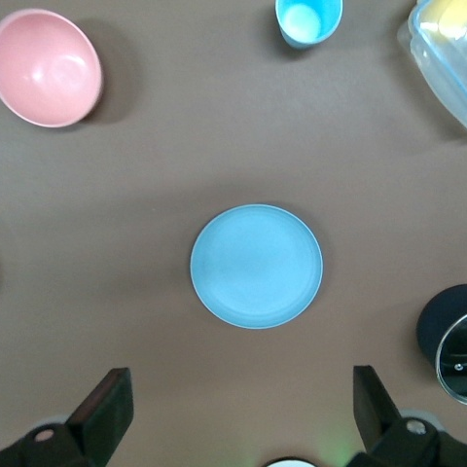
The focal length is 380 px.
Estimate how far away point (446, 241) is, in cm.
59.2
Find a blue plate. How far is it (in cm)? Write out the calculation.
Position in the image: (257, 260)
Edges: (191, 266), (322, 266)
Size in pixels = 322 - 191 = 131 px
Actual size: about 20.4 cm
Distance from the camera = focal length * actual size / size in pixels = 380 * 20.4 / 131 = 59.2 cm
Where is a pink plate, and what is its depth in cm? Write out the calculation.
Position in the image: (45, 70)
Edges: (6, 105), (80, 31)
Size in pixels = sqrt((80 - 6)^2 + (105 - 31)^2) = 105 px
Actual size: about 13.7 cm
Distance from the camera = focal length * actual size / size in pixels = 380 * 13.7 / 105 = 49.6 cm
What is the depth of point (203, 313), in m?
0.618
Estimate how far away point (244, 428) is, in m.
0.678
